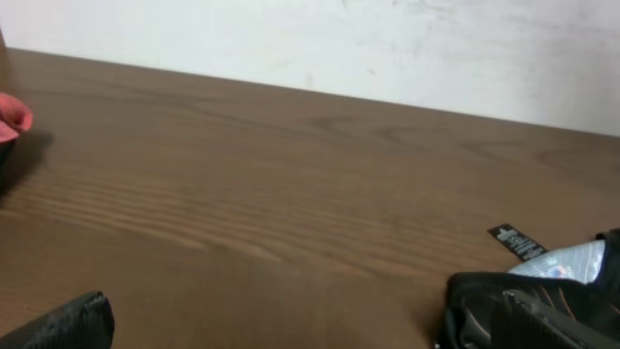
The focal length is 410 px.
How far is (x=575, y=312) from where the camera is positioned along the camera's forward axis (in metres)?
0.296

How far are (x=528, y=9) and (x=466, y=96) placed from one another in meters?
0.134

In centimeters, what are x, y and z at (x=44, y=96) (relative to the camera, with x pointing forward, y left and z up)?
(51.5, 34.6, 10.2)

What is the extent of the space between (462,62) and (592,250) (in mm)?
310

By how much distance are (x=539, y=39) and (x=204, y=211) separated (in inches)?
19.25

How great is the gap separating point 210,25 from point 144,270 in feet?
1.300

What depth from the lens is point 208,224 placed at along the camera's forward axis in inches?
13.99

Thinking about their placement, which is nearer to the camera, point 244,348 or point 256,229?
point 244,348

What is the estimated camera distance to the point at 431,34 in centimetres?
55.0

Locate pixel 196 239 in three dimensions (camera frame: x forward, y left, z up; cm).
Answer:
(33.8, 9.5, -5.4)

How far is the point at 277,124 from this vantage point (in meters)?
0.516

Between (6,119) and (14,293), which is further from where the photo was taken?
(6,119)

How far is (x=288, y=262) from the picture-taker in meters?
0.329

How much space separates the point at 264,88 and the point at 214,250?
0.334 meters

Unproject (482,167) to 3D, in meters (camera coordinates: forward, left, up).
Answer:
(0.486, -0.207, 0.009)

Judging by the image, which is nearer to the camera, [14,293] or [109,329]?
[109,329]

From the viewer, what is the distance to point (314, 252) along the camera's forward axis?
0.341 meters

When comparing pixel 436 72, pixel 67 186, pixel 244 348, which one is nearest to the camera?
pixel 244 348

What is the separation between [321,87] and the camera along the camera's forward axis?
0.611 m

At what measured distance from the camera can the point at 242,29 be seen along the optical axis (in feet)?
1.888

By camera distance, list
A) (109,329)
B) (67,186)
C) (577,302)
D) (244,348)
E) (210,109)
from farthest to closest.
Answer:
1. (210,109)
2. (67,186)
3. (577,302)
4. (244,348)
5. (109,329)

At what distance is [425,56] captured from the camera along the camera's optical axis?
0.568 meters

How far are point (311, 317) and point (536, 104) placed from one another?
489mm
